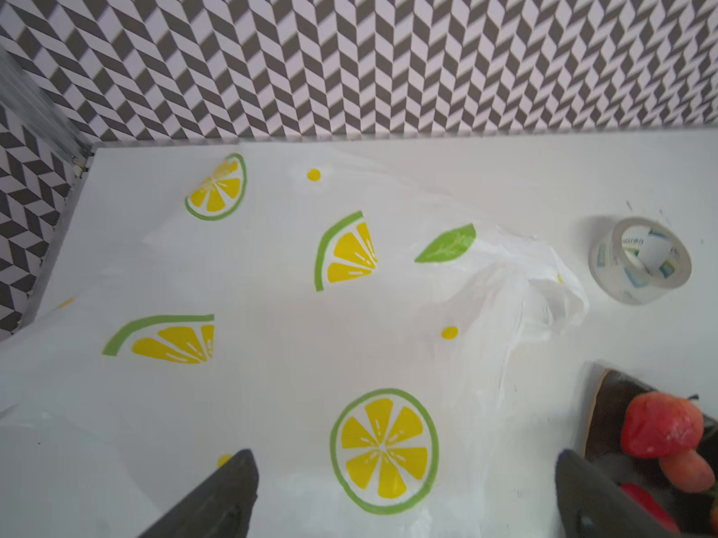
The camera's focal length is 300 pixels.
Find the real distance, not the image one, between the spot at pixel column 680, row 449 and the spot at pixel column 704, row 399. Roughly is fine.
11 cm.
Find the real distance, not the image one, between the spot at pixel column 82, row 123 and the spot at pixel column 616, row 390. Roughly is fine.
79 cm.
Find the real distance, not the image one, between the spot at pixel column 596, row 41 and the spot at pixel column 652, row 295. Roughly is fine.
36 cm.
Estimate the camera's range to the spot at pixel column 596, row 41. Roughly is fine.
43 cm.
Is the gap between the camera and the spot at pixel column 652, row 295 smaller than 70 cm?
Yes.
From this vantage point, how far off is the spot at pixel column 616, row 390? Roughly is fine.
31 cm.
